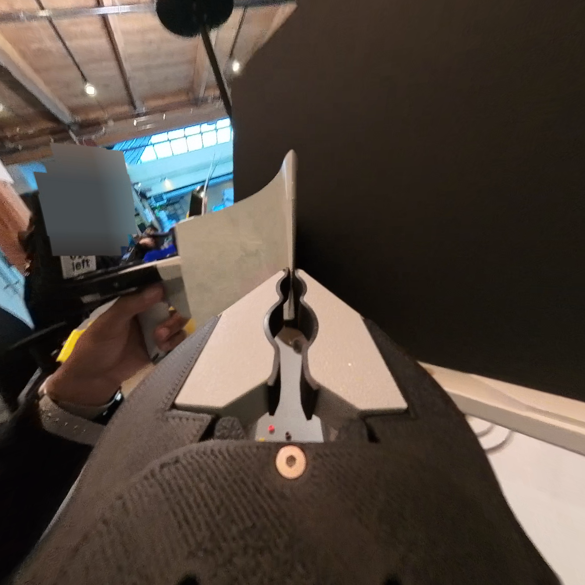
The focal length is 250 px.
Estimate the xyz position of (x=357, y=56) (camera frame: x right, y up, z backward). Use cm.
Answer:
(4.5, 16.3, -17.0)

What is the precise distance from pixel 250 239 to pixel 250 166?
14.6 cm

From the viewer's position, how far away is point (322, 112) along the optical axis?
0.196 meters

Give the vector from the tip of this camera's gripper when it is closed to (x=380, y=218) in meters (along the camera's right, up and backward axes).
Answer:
(0.061, 0.037, -0.017)

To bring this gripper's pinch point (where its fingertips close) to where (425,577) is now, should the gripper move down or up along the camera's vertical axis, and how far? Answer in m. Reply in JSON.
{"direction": "down", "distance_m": 0.058}

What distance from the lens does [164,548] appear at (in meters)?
0.039

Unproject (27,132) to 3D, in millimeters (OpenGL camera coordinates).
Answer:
(-4709, 2844, -4367)

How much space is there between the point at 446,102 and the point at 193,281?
205 mm

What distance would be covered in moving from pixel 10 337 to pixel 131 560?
1.552 meters

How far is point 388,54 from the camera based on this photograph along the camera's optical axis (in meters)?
0.154

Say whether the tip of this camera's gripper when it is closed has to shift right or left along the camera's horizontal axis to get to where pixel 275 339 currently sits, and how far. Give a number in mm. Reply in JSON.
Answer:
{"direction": "left", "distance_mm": 35}

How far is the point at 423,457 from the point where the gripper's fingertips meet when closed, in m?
0.115

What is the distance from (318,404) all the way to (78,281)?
0.259 metres

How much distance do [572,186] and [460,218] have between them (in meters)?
0.041

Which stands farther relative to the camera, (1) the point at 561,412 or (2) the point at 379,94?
(2) the point at 379,94

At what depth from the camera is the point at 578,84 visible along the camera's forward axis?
0.101 meters

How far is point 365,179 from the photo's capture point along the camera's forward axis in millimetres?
175

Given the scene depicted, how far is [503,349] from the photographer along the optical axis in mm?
127

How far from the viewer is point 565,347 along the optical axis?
0.365 feet

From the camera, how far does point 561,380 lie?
0.113 meters

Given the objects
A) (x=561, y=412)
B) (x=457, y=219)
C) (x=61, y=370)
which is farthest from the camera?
(x=61, y=370)

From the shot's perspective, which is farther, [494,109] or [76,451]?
[76,451]

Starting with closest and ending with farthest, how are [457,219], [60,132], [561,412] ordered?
[561,412] → [457,219] → [60,132]

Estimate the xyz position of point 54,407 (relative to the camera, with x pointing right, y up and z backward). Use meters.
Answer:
(-0.215, -0.104, -0.222)

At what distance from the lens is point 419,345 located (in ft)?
0.518

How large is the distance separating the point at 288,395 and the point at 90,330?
0.254 meters
